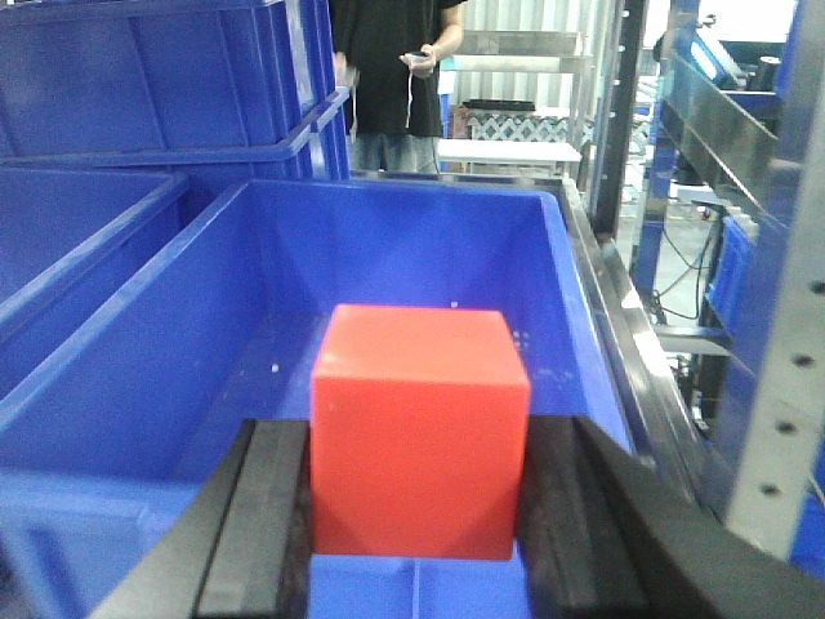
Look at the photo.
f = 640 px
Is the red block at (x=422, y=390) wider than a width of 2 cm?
Yes.

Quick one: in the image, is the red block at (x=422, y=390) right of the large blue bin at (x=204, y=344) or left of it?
Right.

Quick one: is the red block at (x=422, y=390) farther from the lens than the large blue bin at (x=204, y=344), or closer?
Closer.

